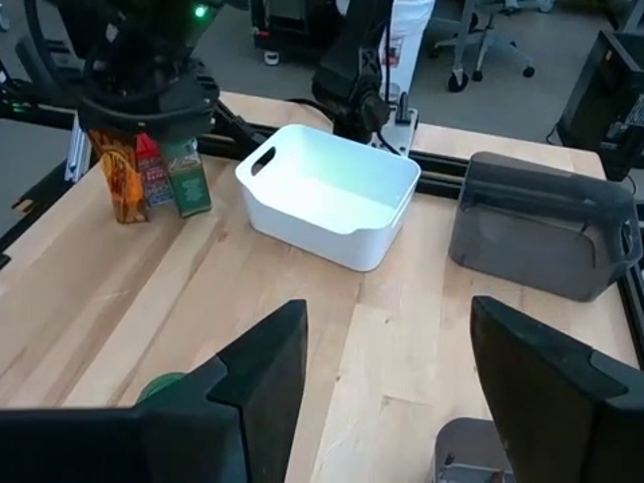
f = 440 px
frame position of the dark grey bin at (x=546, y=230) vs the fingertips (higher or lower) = higher
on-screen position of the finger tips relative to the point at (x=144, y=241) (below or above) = below
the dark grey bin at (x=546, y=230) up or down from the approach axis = down
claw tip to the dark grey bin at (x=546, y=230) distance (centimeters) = 43.9
